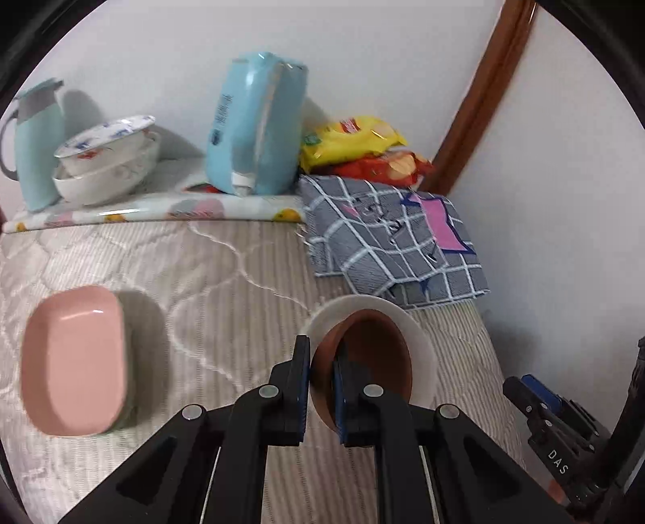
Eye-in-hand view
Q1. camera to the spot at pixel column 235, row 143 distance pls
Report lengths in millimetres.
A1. 221

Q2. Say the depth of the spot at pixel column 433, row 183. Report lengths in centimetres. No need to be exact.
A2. 54

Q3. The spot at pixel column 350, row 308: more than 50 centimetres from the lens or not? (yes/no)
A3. no

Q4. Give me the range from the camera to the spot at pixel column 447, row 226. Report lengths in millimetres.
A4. 341

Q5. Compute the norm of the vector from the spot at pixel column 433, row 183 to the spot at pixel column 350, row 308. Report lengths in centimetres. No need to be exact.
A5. 50

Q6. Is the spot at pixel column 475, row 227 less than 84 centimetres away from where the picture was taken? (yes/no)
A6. yes

